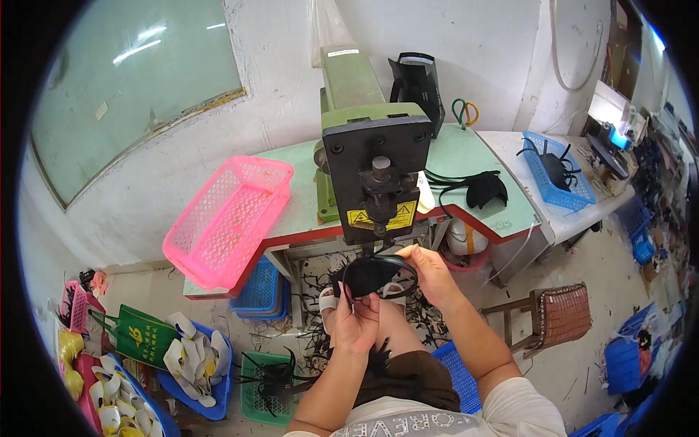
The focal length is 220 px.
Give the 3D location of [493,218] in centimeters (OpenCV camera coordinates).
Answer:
(34.6, 0.9, 51.4)

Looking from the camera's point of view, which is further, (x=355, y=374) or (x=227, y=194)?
(x=227, y=194)

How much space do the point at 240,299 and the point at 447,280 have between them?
1.214 meters

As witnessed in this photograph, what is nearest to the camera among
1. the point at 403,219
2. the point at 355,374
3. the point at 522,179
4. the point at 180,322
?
the point at 403,219

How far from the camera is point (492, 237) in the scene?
0.496 meters

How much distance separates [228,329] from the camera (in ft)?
3.521

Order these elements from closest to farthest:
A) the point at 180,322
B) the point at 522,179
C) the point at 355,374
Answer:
1. the point at 355,374
2. the point at 522,179
3. the point at 180,322

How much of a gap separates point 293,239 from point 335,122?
473 millimetres

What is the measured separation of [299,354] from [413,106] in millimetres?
1229

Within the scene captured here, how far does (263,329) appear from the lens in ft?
3.558

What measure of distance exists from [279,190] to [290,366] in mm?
827

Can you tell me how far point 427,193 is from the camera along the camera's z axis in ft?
0.848

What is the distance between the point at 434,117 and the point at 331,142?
1.949 feet

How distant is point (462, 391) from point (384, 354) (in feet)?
0.762

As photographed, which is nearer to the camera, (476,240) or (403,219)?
(403,219)

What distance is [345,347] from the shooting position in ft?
0.978

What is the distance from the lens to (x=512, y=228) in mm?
494

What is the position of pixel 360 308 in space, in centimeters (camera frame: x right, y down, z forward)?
(-0.3, 15.1, 34.1)

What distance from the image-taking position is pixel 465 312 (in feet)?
1.006

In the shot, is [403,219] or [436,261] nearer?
[403,219]

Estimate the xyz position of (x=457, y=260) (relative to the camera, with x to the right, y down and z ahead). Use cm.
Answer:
(54.7, 26.0, 117.9)

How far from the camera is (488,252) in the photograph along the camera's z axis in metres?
1.186

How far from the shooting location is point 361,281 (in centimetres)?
30.7
